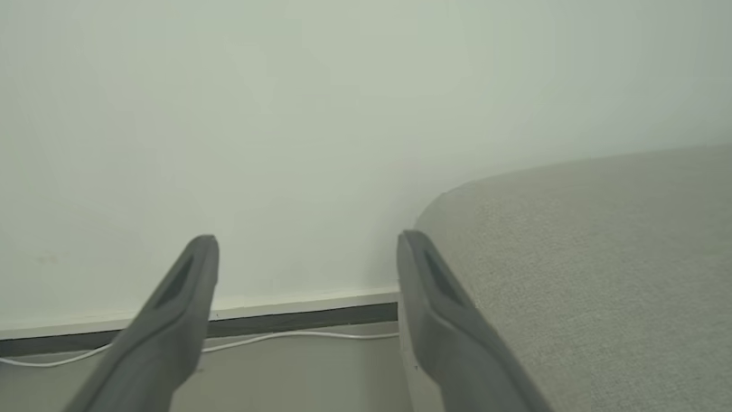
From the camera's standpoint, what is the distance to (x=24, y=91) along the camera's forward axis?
0.521m

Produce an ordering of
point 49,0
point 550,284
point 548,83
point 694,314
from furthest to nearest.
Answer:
1. point 548,83
2. point 49,0
3. point 550,284
4. point 694,314

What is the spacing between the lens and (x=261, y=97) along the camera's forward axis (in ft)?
1.859

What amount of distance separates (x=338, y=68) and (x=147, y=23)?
0.775 ft

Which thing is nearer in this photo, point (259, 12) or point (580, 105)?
point (259, 12)

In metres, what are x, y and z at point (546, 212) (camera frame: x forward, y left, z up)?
(0.416, -0.155, -0.006)

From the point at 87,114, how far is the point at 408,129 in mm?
432

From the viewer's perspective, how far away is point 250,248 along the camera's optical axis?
2.282 feet

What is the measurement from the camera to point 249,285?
738 millimetres

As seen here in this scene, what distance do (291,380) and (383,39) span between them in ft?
1.707

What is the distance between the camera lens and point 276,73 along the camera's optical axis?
55.3cm

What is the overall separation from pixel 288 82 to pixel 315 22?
8.0cm

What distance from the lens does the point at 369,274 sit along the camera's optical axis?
2.463 feet

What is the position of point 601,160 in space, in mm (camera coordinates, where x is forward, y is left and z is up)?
(512, -248, 49)

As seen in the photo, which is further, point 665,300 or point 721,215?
point 721,215

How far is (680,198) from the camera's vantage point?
1.313 ft

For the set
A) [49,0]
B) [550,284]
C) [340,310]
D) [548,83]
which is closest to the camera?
[550,284]

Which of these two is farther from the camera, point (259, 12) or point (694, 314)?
point (259, 12)

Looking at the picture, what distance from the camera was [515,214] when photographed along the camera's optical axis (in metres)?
0.425

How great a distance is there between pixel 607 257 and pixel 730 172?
6.95 inches

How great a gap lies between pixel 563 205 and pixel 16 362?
922 mm

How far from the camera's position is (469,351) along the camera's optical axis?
0.255 ft

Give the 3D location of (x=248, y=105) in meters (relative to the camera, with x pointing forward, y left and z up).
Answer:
(0.570, 0.154, 0.133)
